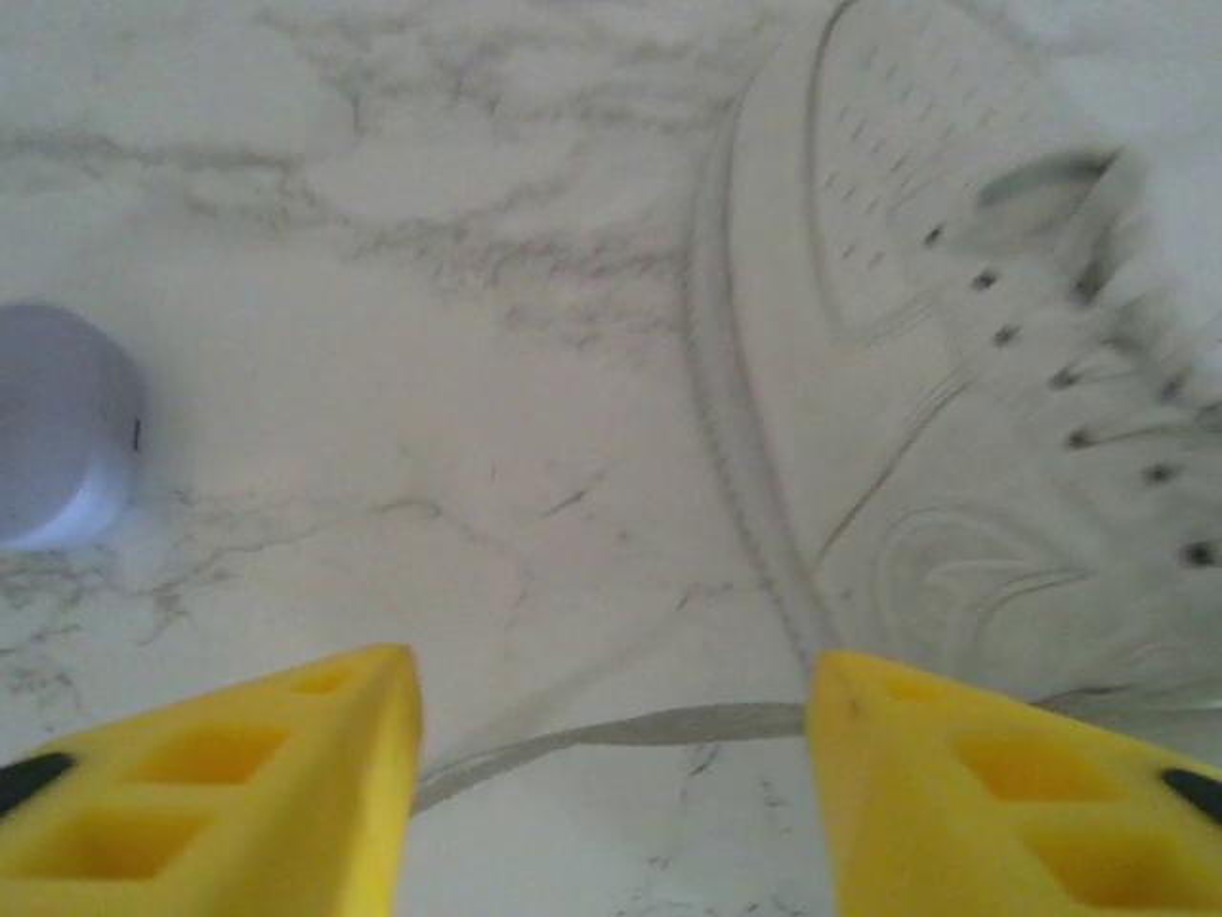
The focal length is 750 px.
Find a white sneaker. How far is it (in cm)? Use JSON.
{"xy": [974, 476], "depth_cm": 13.8}
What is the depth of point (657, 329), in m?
0.21
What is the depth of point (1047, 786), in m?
0.07
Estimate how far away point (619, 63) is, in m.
0.23
